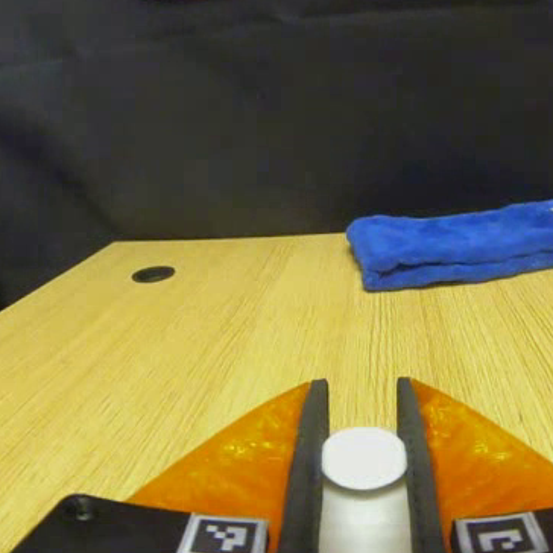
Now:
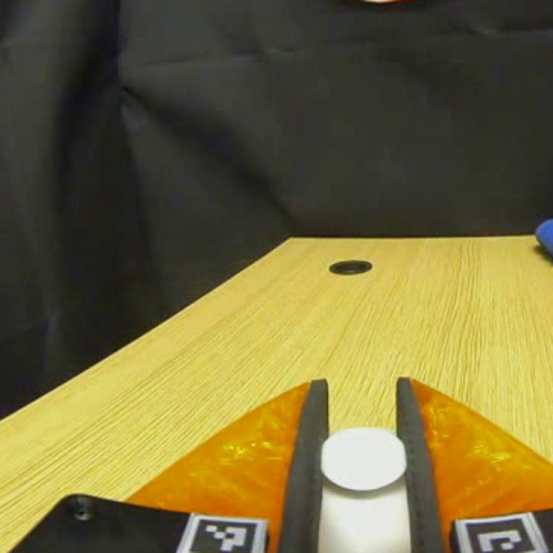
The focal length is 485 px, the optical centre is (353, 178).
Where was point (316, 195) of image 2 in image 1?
[131, 197]
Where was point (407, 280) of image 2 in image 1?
[201, 288]
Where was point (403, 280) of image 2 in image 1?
[196, 288]
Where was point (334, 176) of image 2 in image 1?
[145, 178]
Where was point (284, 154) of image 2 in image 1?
[97, 157]
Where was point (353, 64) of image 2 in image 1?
[154, 61]
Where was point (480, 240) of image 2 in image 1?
[296, 240]
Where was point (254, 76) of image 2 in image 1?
[64, 79]
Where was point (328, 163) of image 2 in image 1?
[138, 165]
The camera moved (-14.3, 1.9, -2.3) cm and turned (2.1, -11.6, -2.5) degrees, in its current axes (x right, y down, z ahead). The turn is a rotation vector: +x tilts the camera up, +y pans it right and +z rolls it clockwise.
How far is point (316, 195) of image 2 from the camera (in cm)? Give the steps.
In image 1: (131, 197)
Lens distortion: too large to triangulate
Depth by eye ~ 78.8 cm
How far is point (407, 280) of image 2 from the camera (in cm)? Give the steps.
In image 1: (201, 288)
Lens distortion: too large to triangulate
Depth by eye ~ 58.4 cm
